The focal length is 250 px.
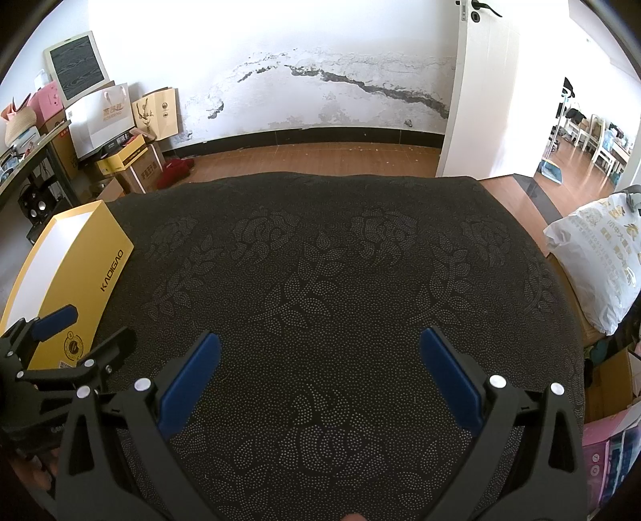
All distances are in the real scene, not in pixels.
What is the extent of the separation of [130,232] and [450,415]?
1.826 ft

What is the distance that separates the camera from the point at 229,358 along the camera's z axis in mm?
223

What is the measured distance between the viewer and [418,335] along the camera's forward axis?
230mm

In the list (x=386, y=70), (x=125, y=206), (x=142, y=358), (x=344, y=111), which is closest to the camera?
(x=142, y=358)

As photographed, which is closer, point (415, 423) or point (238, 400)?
point (415, 423)

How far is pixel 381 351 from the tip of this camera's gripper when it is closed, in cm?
12.1

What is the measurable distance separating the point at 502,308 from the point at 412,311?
0.124 metres

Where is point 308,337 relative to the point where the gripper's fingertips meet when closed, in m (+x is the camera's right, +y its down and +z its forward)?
(-0.014, 0.037, 0.107)

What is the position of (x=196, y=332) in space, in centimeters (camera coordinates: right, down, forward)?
(-14.0, 7.8, 24.1)

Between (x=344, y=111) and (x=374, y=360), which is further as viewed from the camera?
(x=344, y=111)

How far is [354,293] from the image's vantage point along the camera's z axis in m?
0.265

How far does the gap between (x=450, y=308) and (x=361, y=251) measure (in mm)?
128

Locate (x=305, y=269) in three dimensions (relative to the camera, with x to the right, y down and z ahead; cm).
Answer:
(-1.9, 0.8, 28.8)

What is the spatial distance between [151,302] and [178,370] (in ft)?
0.868

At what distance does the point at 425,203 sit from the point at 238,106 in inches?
56.86

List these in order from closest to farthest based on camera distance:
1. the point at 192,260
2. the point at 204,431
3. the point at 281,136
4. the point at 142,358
the point at 204,431
the point at 142,358
the point at 192,260
the point at 281,136

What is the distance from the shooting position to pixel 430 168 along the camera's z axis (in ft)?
4.089

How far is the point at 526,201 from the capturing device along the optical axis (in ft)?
3.543

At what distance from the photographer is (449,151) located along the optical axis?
92.3 centimetres

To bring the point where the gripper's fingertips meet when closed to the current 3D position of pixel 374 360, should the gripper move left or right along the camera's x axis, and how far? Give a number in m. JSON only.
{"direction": "right", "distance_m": 0.049}

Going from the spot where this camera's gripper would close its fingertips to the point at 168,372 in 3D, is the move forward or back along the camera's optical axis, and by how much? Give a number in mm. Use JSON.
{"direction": "back", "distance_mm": 61}

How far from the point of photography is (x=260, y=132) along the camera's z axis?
1407 mm

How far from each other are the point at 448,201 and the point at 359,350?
28.6 cm

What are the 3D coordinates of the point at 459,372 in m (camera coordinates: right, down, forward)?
(0.048, 0.038, 0.070)

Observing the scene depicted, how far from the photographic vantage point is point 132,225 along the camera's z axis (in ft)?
1.227

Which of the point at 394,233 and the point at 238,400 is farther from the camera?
the point at 394,233

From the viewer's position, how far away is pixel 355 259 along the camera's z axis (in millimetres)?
293
